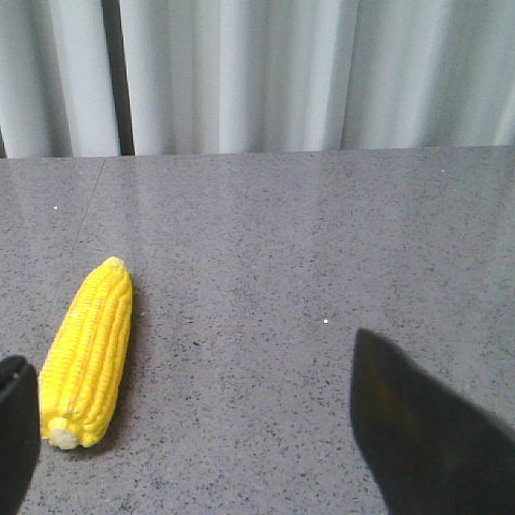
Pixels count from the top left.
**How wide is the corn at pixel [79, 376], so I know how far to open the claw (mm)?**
48 mm.

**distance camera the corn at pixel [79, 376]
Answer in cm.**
32.4 cm.

